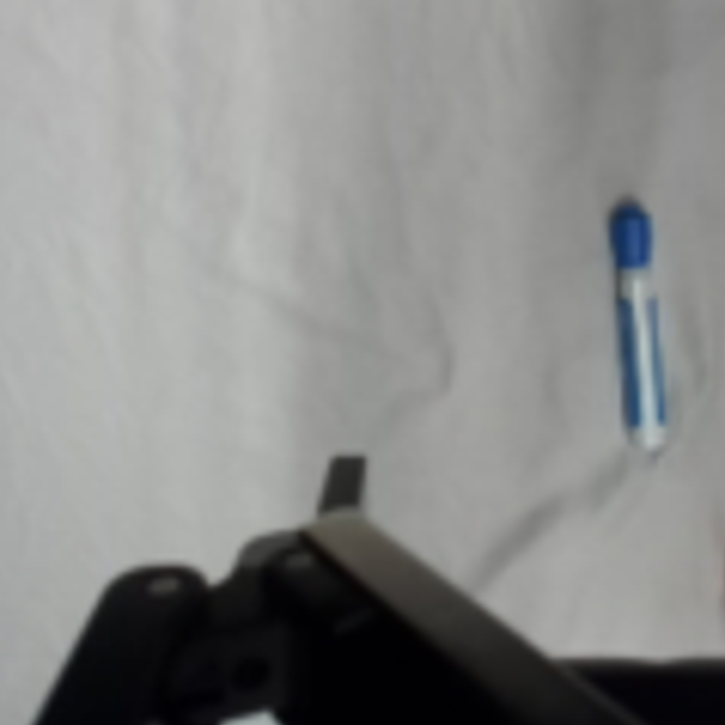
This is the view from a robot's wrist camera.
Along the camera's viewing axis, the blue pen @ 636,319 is 15 in out.
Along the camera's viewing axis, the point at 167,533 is 18 in out.
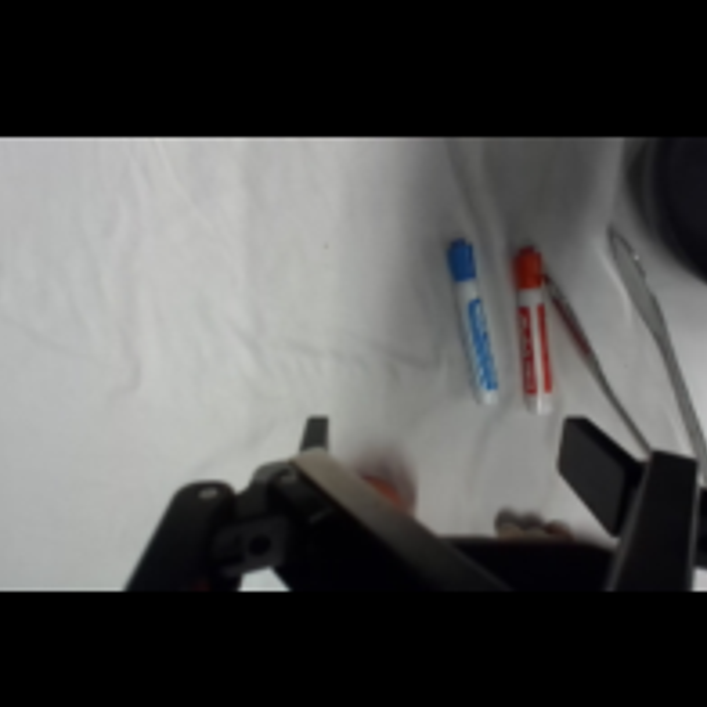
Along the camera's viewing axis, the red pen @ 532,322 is 12 in out.
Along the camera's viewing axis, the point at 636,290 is 12 in out.
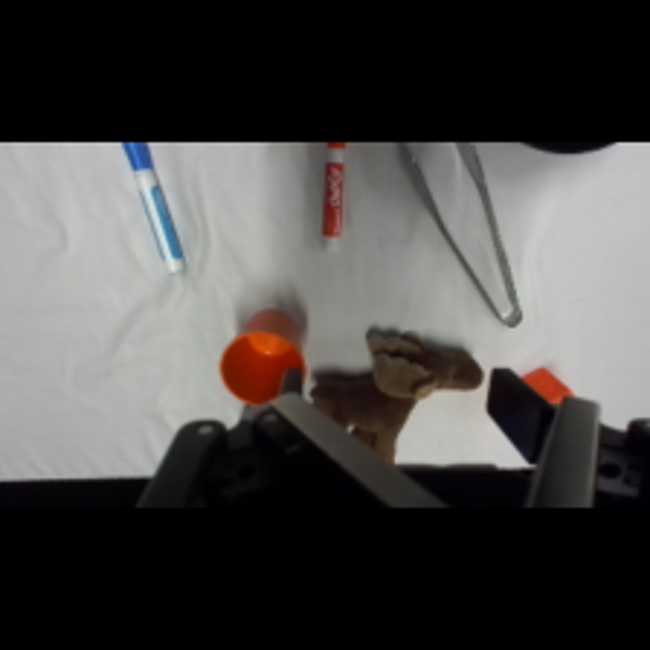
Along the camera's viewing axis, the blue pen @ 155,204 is 13 in out.
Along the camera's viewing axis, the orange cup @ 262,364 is 15 in out.
